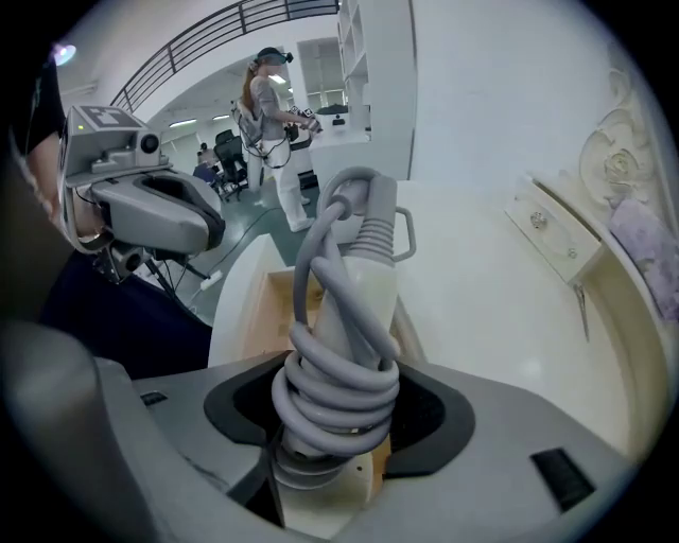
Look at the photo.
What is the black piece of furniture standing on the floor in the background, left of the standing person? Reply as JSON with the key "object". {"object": "office chair"}
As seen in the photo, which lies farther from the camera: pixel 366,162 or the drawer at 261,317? pixel 366,162
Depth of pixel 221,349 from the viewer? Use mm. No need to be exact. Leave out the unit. 150
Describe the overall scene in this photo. A gripper holds a grey and white handheld item with a cord wound around it, above a white piece of furniture with an open drawer. Another grey gripper device is at the left, held by someone in dark clothing. Behind them is a bright room with a person wearing headgear and a backpack, and a curved balcony railing above.
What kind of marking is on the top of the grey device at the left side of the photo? It has a black-and-white square marker pattern, like a printed tag.
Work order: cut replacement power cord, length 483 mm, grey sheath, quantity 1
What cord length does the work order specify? The work order specifies a cord length of 483 mm.
